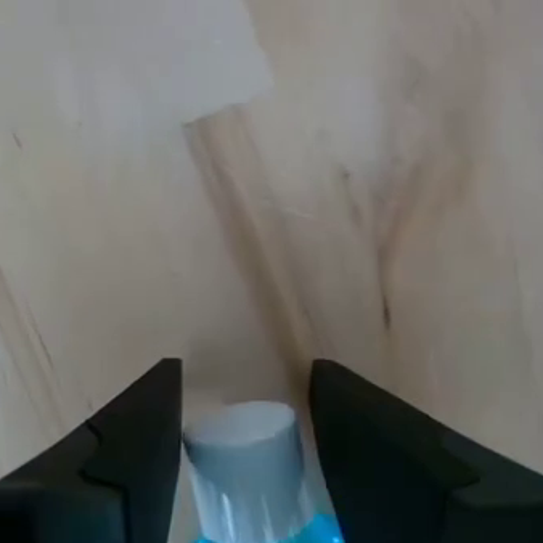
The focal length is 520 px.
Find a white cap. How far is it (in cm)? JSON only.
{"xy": [241, 442], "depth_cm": 9.6}
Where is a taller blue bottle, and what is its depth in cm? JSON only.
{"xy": [267, 540], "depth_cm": 9.9}
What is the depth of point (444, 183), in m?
0.10
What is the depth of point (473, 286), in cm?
10.5
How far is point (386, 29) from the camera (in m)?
0.10
